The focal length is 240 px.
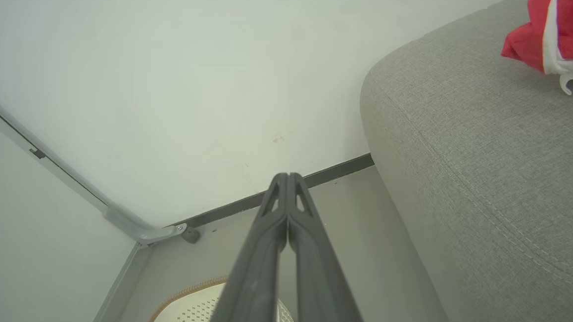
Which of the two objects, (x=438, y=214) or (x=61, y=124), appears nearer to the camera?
(x=438, y=214)

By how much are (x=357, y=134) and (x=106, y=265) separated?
87.5cm

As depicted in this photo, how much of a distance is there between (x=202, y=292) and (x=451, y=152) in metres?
0.521

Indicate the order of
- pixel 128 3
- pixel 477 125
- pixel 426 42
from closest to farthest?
pixel 477 125, pixel 426 42, pixel 128 3

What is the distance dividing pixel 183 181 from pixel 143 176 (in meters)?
0.124

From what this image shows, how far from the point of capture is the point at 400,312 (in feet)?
1.375

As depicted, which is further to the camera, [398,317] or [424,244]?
[398,317]

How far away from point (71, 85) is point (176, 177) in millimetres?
346

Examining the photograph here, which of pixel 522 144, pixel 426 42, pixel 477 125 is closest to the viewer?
pixel 522 144

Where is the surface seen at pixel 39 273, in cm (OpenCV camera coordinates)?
(-64.0, 29.2, 59.4)

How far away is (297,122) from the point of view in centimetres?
65.0

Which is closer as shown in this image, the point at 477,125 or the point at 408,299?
the point at 477,125

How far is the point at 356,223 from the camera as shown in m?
0.606

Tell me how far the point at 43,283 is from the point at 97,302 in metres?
0.155

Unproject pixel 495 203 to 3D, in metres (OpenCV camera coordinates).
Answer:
(0.167, 0.034, 0.179)

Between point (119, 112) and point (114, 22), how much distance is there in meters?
0.218

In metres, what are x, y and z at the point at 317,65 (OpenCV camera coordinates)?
(0.072, -0.220, 0.562)

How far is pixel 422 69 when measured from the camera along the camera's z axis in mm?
345

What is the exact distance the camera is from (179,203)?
84.3 cm

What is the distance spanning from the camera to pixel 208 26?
0.523 m

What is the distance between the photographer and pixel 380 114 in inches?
15.35

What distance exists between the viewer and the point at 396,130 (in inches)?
13.02

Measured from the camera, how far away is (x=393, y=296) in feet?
1.459
